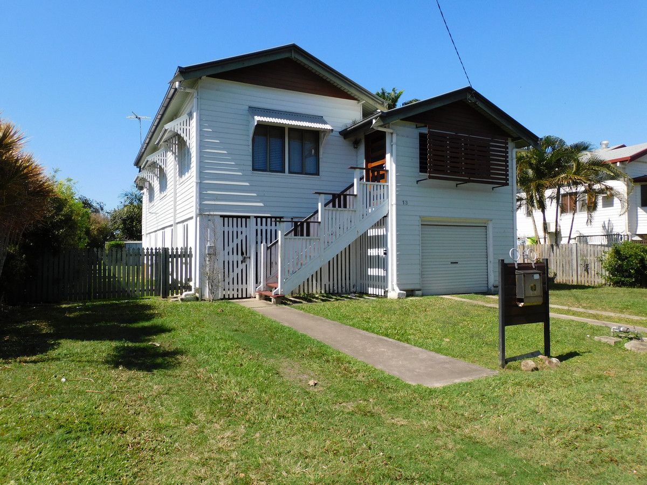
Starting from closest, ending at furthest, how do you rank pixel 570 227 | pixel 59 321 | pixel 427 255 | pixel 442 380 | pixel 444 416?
1. pixel 444 416
2. pixel 442 380
3. pixel 59 321
4. pixel 427 255
5. pixel 570 227

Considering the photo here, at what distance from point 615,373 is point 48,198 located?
1020cm

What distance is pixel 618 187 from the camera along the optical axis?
89.4 feet

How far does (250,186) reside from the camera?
13.9 m

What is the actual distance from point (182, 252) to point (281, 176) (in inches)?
150

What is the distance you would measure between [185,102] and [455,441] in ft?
45.4

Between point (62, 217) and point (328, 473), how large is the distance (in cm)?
1208

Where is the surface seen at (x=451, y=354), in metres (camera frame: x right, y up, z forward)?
(1.89, -1.66, 6.72)

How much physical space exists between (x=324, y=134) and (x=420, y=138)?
307cm

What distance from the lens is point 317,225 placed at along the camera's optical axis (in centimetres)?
1346

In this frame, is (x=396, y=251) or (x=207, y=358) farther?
(x=396, y=251)

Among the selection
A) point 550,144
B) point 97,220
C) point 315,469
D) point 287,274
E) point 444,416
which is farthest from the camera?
point 97,220

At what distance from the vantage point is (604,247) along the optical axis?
19531mm

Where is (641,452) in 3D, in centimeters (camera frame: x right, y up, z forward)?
(251, -166, 360)

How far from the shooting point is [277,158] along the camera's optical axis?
14539 mm

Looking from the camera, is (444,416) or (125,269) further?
(125,269)

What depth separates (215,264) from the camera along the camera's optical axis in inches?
490

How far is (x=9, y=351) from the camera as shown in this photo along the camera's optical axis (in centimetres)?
646

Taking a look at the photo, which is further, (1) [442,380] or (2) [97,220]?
(2) [97,220]

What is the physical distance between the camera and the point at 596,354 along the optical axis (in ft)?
21.9

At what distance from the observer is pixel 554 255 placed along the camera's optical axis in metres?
21.0

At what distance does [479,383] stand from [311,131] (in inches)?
450

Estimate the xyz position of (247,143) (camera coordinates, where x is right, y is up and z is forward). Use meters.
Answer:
(-2.33, 3.04, 13.95)
